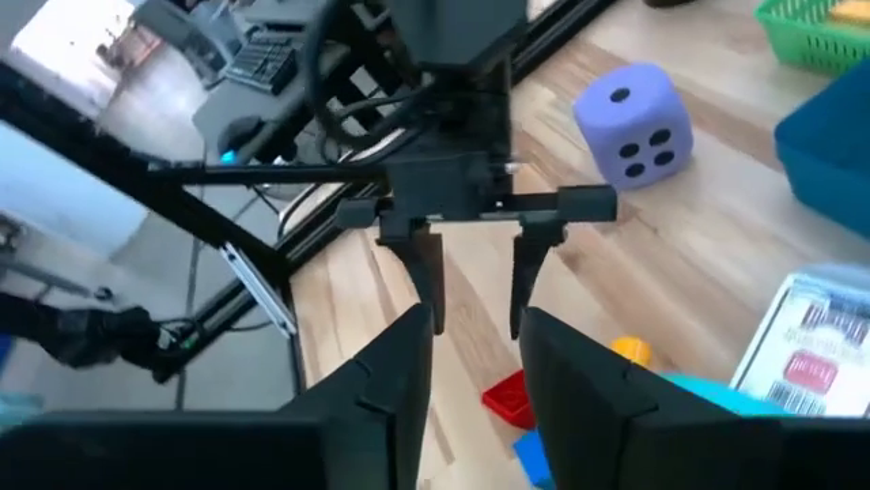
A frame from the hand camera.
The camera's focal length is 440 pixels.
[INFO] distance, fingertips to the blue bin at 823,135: 0.353m
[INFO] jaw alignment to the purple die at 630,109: right 0.150m, then up 0.034m
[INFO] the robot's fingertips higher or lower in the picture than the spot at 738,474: higher
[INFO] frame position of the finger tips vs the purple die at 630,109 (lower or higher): lower
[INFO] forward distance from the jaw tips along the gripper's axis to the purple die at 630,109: 0.284m
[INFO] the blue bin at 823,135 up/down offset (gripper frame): up 0.020m
